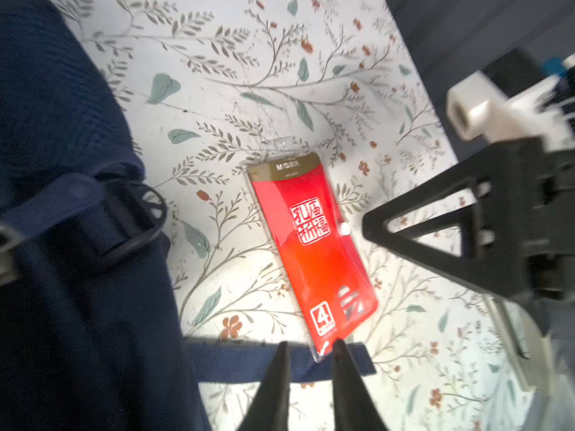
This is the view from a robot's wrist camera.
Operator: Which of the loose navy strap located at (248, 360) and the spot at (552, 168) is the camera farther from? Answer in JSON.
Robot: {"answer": "loose navy strap located at (248, 360)"}
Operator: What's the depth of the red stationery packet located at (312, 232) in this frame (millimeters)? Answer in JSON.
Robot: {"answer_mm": 223}
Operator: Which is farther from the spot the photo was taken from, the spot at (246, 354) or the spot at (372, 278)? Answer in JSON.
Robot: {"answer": "spot at (372, 278)"}
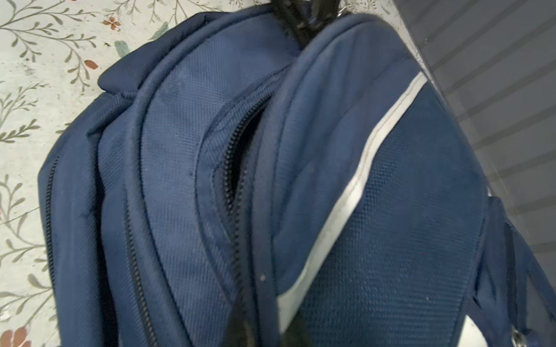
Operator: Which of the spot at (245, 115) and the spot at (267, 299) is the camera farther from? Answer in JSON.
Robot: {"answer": "spot at (245, 115)"}
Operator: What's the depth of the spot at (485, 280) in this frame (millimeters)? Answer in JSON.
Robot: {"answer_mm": 212}
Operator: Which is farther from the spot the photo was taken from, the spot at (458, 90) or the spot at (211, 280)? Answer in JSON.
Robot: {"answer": "spot at (458, 90)"}
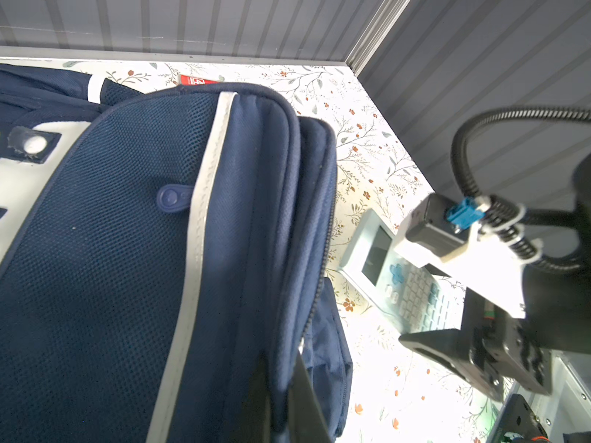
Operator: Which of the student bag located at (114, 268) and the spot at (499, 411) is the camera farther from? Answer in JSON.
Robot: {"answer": "spot at (499, 411)"}
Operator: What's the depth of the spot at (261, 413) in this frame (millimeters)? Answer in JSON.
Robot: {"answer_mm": 65}
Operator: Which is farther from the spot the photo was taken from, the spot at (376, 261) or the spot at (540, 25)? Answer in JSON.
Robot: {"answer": "spot at (540, 25)"}
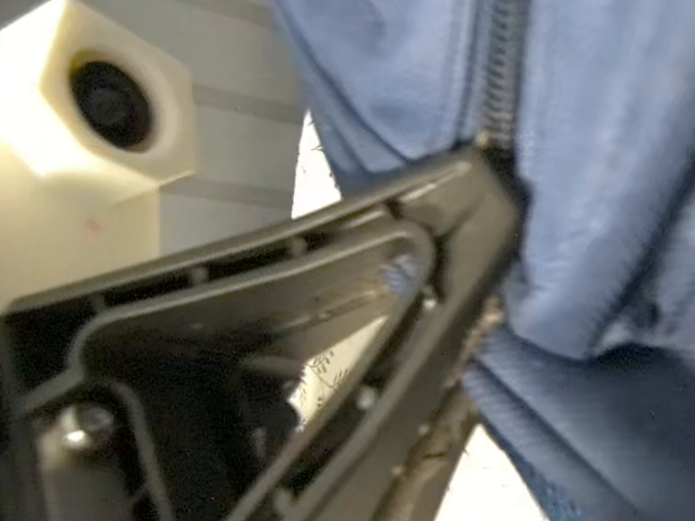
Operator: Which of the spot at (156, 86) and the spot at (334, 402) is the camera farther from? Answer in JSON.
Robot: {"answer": "spot at (156, 86)"}
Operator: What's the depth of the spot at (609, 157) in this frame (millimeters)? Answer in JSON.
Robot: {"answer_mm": 67}
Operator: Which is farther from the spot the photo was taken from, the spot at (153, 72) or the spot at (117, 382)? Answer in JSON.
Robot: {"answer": "spot at (153, 72)"}
